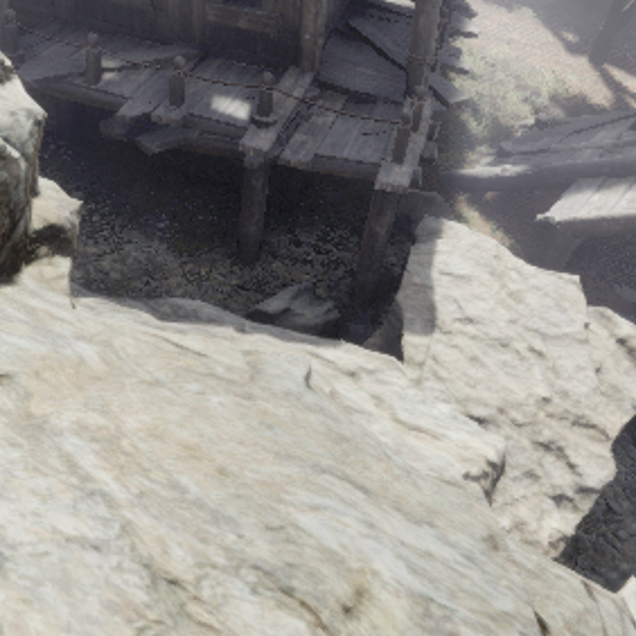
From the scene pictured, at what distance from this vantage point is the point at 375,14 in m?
16.8

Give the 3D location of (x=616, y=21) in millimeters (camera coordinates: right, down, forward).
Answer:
(9573, -9675, 25842)

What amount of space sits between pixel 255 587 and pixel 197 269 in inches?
431

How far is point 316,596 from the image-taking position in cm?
226

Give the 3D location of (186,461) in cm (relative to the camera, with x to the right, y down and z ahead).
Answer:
(-55, 59, 290)

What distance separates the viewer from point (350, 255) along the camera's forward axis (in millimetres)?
14375

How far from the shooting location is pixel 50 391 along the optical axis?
324cm

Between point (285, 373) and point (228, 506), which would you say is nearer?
point (228, 506)

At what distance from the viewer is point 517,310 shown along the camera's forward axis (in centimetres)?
1096

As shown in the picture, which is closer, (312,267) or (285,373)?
(285,373)

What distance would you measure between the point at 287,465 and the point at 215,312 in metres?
7.24

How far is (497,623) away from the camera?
257 cm

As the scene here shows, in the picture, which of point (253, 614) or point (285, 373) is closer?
point (253, 614)

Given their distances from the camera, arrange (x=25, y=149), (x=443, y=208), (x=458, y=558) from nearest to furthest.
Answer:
(x=458, y=558) < (x=25, y=149) < (x=443, y=208)

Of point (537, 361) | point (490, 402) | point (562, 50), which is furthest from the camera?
point (562, 50)

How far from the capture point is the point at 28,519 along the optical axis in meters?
2.14

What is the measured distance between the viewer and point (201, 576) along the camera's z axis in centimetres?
217

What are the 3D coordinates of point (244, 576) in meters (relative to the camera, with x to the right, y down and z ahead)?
(-0.24, 0.82, 2.23)

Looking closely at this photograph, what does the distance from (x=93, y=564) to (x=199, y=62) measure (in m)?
12.6

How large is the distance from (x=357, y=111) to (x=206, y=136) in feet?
9.50

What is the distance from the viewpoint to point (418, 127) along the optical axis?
1246cm

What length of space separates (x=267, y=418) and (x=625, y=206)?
12094mm

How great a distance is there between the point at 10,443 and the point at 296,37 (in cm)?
1188
